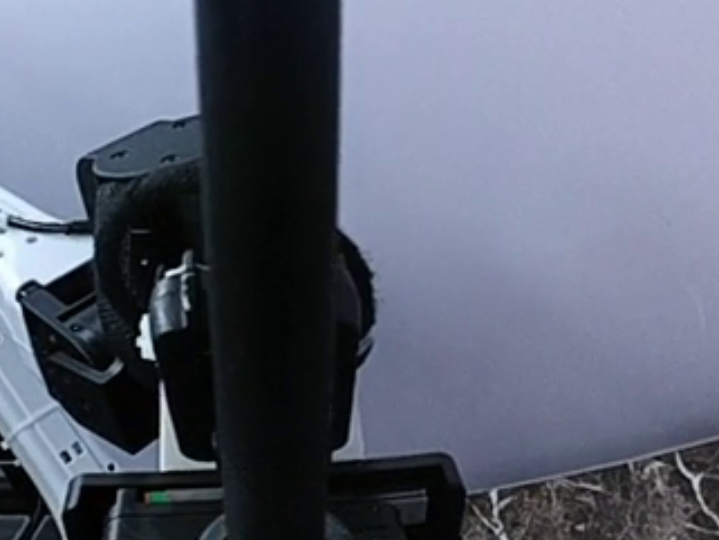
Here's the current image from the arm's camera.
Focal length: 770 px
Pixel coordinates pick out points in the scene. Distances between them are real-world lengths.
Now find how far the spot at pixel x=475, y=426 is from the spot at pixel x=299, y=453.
63.1 centimeters
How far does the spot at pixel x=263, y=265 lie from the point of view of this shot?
The spot at pixel x=263, y=265 sits about 6.1 centimeters away.
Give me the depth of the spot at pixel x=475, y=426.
Depth: 68.1 centimeters.
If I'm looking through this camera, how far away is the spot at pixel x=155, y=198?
About 21.6 centimeters from the camera.
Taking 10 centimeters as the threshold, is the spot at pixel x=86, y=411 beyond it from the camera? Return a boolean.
True
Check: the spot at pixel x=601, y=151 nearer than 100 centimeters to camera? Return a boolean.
True
